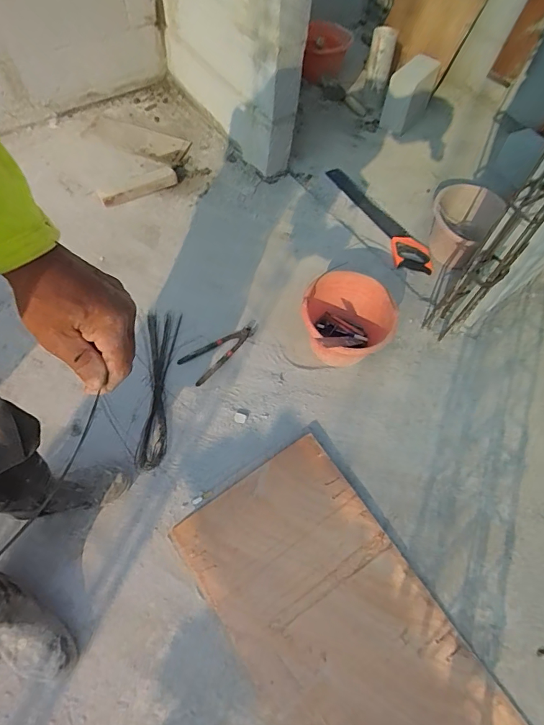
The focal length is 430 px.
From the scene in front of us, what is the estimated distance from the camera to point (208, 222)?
1.488 metres

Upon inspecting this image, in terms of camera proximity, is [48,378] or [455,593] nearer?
[455,593]

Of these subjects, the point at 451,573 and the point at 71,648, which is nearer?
the point at 71,648

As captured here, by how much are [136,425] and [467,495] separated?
0.815 meters

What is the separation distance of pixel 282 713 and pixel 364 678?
16.8 cm

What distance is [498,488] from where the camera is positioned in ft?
3.440

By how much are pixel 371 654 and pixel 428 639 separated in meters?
0.123

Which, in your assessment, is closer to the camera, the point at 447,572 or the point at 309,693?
the point at 309,693

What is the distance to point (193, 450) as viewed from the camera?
104.4cm

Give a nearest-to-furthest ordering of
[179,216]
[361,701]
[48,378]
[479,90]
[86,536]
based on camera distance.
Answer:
[361,701]
[86,536]
[48,378]
[179,216]
[479,90]

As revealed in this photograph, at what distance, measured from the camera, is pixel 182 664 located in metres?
0.835

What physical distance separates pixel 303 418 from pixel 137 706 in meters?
0.660

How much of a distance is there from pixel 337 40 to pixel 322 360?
136.5 centimetres

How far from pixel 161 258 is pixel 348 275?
0.615 metres

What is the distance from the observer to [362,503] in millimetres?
981

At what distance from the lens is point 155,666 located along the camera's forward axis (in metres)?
0.830

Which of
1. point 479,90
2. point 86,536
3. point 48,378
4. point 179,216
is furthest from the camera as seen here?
point 479,90

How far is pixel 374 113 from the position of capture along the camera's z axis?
1745 millimetres

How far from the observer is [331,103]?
6.072 ft

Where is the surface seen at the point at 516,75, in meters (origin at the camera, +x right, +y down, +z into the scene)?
(0.878, -1.030, 1.555)

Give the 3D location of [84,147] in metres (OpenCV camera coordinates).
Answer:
(-0.710, -0.813, 1.640)

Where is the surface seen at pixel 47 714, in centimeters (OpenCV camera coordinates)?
(-40.7, 63.8, 78.6)

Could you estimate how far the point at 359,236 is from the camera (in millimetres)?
1452
